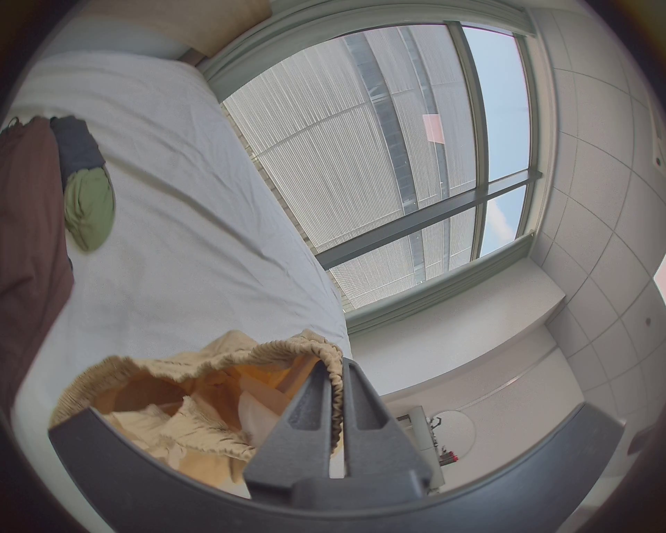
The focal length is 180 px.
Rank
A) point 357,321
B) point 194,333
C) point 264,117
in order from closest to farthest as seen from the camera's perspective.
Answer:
point 194,333 → point 264,117 → point 357,321

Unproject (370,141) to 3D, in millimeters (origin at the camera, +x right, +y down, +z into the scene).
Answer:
(249, -825, 1022)

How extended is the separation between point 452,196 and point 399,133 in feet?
2.510

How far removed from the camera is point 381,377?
166.7 centimetres

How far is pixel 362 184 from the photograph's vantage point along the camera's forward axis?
1.219 meters

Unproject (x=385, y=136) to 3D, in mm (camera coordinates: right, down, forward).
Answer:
(348, -868, 1003)

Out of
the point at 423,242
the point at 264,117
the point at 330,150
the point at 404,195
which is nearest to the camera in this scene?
the point at 264,117

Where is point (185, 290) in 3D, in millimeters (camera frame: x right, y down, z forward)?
(-299, 49, 297)

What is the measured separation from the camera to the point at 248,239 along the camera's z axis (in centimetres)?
59.6

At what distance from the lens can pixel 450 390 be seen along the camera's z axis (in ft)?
5.769

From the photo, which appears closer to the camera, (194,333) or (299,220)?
(194,333)

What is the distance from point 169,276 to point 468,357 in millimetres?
2223

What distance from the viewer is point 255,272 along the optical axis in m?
0.569

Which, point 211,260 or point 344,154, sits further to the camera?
point 344,154

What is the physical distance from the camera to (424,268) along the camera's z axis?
1685 millimetres

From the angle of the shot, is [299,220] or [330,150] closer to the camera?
[330,150]

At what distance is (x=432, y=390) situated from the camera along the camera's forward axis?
6.105ft

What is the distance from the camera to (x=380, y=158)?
110.4 cm

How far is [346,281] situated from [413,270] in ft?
2.240

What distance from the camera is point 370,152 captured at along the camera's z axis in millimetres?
1072

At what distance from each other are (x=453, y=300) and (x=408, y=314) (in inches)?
23.07

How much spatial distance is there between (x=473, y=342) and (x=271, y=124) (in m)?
2.529

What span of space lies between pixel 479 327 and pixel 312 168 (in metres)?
2.199
